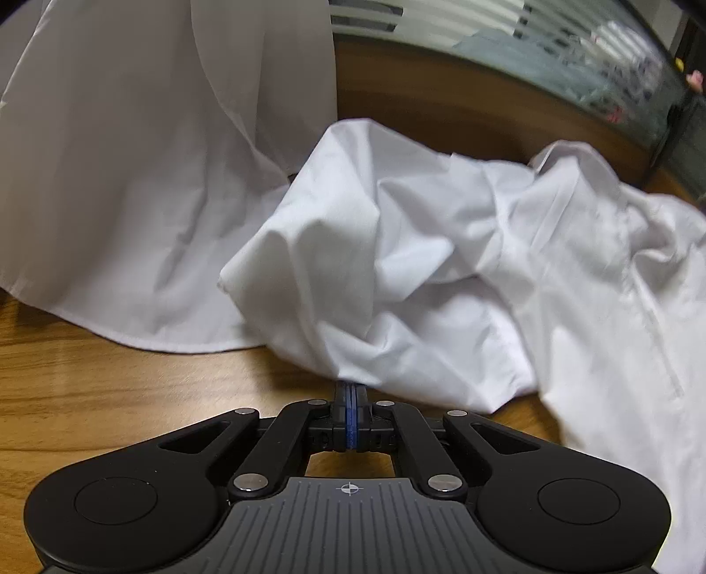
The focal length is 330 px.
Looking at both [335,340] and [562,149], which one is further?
[562,149]

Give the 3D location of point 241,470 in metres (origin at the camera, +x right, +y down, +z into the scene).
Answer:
(-0.023, 0.036, 0.061)

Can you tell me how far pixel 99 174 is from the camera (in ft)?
0.554

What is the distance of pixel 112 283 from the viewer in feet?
0.610

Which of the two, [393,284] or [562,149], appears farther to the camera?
[562,149]

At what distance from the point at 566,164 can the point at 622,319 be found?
173 millimetres

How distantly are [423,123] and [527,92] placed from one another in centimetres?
13.8

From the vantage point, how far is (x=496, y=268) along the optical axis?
0.198 meters

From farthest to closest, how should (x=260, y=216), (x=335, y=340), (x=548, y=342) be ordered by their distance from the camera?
(x=260, y=216), (x=548, y=342), (x=335, y=340)

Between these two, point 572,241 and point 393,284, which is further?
point 572,241

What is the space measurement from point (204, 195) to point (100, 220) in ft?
0.265

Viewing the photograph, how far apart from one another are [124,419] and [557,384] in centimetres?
27.3

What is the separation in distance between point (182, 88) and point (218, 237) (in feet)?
0.384

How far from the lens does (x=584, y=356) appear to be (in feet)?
0.602

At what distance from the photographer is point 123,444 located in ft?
0.489

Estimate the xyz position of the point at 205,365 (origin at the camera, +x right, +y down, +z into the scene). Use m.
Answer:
(-0.088, 0.041, 0.187)

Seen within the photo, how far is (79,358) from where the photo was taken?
170 mm

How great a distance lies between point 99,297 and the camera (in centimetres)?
18.2

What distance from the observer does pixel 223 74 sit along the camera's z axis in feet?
0.598

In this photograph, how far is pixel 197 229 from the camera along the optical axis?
0.219 metres

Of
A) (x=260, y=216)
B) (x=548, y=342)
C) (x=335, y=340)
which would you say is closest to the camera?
(x=335, y=340)

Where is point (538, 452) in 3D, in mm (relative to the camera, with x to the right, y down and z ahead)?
(44, 36, 61)

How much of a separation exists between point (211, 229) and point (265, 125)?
0.098 metres
